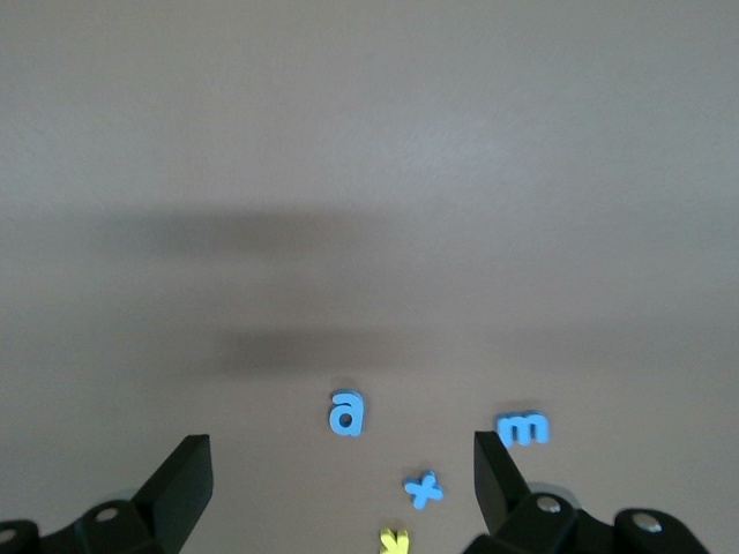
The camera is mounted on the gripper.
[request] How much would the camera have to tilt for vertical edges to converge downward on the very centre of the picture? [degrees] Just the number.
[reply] 11
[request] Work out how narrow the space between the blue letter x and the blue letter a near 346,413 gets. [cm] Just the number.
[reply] 5
